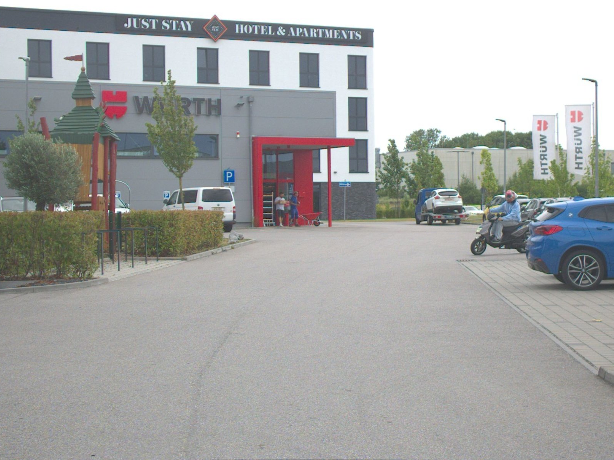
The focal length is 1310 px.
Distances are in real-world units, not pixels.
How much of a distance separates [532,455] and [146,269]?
1894 cm

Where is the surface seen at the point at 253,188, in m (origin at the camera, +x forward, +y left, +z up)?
(63.58, 2.58, 2.03)

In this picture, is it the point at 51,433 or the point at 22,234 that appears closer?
the point at 51,433

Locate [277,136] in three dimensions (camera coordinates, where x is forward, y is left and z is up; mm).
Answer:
(63411, 1429, 4506)

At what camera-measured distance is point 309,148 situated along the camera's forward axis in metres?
69.4

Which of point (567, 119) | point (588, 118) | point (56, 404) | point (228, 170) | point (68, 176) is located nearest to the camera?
point (56, 404)

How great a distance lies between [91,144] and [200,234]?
16.1 ft

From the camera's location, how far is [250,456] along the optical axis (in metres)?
8.00

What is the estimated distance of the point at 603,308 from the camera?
18.6m

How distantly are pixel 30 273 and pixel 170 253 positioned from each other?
880 centimetres

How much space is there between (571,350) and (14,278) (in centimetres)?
1174

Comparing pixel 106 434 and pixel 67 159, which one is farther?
pixel 67 159

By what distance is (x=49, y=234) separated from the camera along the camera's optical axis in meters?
22.6

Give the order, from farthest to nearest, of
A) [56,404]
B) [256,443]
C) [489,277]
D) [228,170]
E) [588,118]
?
[588,118] → [228,170] → [489,277] → [56,404] → [256,443]

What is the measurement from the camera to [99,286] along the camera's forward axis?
71.5ft

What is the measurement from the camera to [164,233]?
3169cm

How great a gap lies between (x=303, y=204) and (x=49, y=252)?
43.9 metres

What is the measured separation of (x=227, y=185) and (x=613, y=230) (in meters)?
36.5

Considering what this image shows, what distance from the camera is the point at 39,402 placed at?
10.1 metres

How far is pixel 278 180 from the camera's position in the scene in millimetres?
68555

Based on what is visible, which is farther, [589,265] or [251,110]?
[251,110]

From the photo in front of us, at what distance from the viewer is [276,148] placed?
224ft

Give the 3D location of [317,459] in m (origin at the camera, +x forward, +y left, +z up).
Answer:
(7.95, -0.06, -1.38)
